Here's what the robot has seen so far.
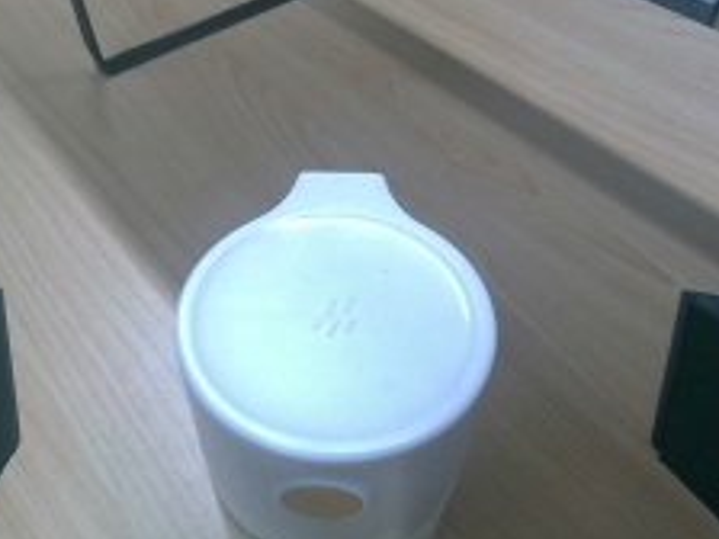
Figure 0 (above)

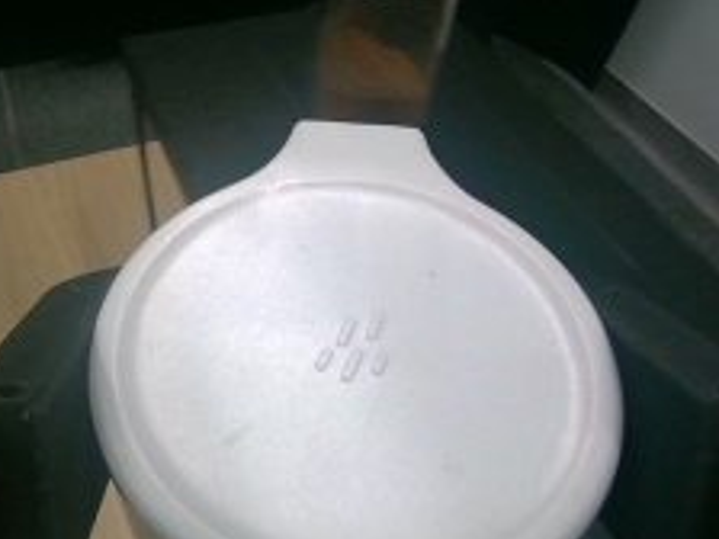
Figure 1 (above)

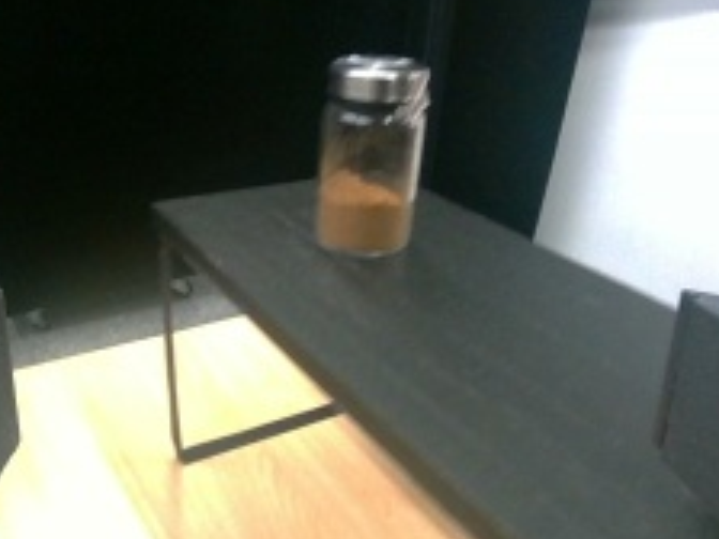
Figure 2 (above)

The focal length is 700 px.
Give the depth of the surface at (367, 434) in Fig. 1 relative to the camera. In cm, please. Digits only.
7.9
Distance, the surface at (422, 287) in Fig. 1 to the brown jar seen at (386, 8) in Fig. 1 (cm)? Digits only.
15.5
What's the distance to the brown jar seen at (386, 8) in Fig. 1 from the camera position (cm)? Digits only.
22.3
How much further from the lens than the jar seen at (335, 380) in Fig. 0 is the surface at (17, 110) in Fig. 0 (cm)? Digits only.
31.6
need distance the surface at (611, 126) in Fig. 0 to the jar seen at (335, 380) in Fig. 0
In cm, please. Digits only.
38.7
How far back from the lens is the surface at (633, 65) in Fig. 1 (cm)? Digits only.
190.5
